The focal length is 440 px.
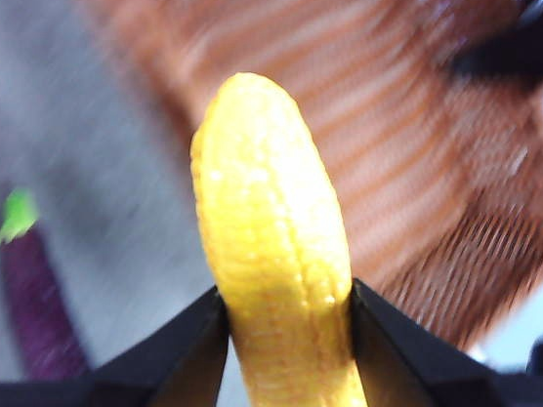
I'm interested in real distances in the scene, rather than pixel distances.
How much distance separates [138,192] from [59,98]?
0.321 feet

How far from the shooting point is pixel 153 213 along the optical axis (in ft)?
1.236

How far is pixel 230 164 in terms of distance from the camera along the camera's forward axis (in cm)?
10.1

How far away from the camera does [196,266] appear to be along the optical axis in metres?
0.381

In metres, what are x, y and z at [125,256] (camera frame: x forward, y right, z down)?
(0.354, -0.114, 0.041)

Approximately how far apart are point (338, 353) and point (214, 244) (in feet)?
0.138

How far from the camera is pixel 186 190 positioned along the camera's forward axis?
397 mm

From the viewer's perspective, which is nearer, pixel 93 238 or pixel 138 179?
pixel 93 238

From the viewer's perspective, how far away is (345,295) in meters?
0.111

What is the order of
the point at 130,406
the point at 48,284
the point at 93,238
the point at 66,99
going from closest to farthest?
1. the point at 130,406
2. the point at 48,284
3. the point at 93,238
4. the point at 66,99

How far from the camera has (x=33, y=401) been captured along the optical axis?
75 millimetres

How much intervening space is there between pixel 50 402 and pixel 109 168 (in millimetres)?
313

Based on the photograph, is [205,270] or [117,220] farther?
[205,270]

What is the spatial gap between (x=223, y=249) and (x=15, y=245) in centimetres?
24.3

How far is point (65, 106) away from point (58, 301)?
163 millimetres

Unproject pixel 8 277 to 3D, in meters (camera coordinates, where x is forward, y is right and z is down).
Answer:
(0.289, -0.166, 0.047)

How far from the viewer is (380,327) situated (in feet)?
0.314

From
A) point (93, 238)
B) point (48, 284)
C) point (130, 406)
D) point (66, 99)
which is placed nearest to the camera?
point (130, 406)

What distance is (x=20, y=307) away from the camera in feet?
0.927

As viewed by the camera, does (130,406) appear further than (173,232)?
No

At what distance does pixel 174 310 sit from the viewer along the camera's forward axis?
13.98 inches

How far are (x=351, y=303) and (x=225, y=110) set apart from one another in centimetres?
5.8

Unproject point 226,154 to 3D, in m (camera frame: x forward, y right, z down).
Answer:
(0.101, -0.010, -0.011)
